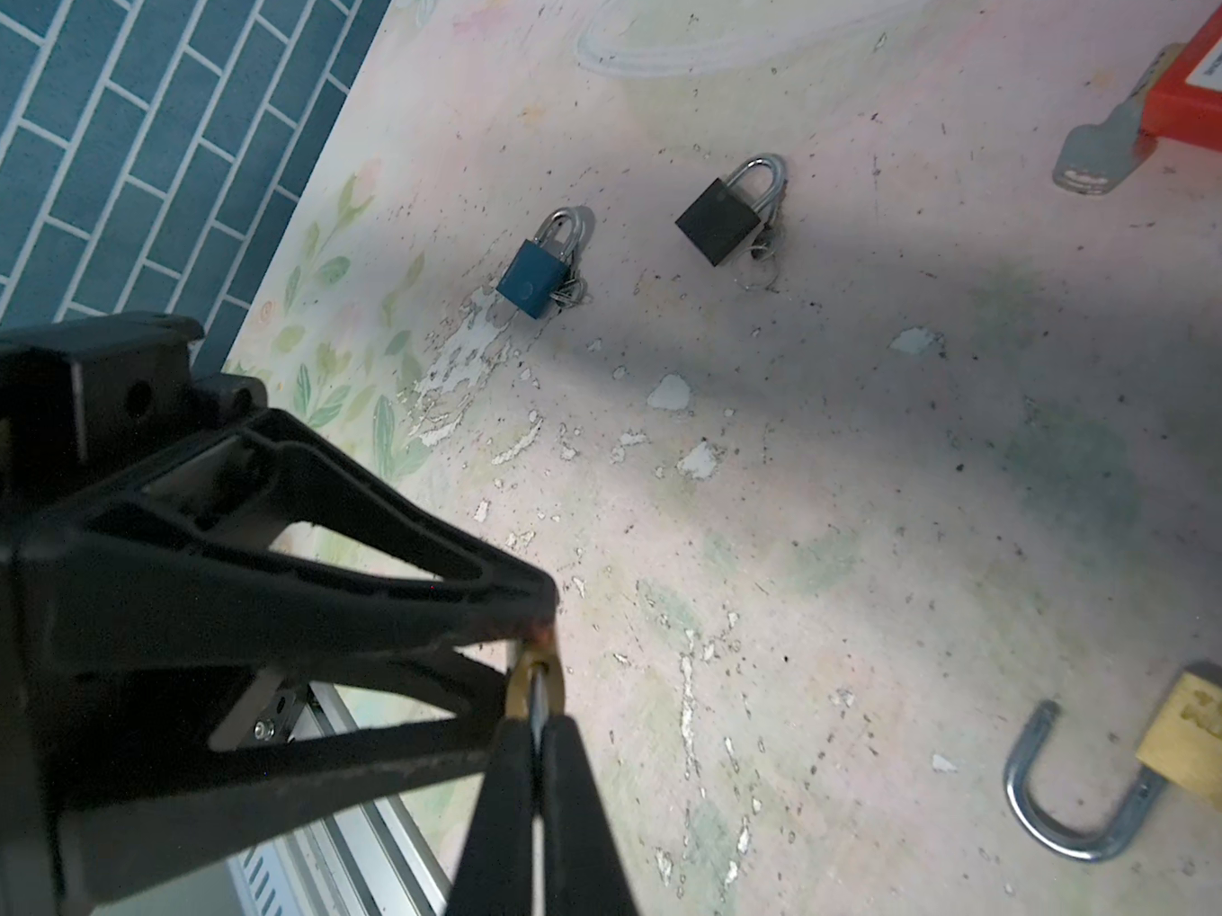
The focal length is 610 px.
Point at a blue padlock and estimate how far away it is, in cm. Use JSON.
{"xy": [536, 280], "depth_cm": 35.2}
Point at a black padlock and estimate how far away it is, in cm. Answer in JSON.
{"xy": [716, 221], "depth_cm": 29.0}
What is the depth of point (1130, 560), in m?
0.182
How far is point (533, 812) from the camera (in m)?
0.076
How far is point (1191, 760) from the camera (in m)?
0.159
